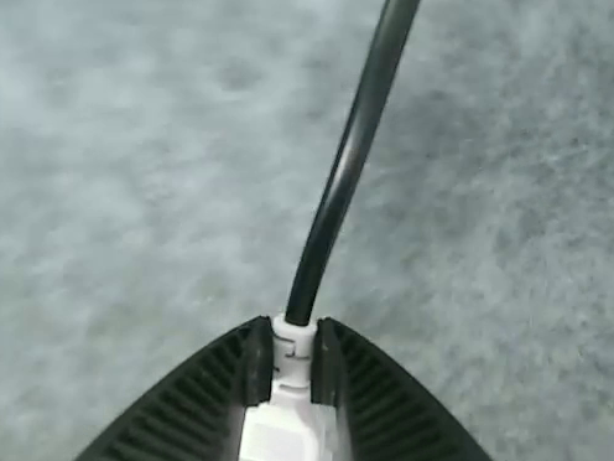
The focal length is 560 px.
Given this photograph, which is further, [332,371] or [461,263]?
[461,263]

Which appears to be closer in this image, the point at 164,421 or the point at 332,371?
the point at 164,421

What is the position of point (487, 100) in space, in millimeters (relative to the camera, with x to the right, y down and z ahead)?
(46, -33, 145)

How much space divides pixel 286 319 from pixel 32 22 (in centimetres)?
9.6

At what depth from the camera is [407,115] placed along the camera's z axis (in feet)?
0.484

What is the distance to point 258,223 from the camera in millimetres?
163

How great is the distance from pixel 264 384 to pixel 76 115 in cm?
8.7

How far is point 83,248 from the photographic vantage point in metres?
0.169

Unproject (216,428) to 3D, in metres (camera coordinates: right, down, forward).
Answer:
(-0.016, 0.034, 0.095)

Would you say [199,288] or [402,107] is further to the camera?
[199,288]

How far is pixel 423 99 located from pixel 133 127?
0.077 m

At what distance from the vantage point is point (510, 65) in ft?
0.462

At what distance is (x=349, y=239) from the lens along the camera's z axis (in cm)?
16.4

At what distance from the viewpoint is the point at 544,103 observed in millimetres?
145

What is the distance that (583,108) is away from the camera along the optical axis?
145mm

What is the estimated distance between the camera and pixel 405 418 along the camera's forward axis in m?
0.098

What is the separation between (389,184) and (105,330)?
0.334 feet

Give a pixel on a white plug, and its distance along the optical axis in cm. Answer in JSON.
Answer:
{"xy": [286, 446], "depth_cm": 14.2}
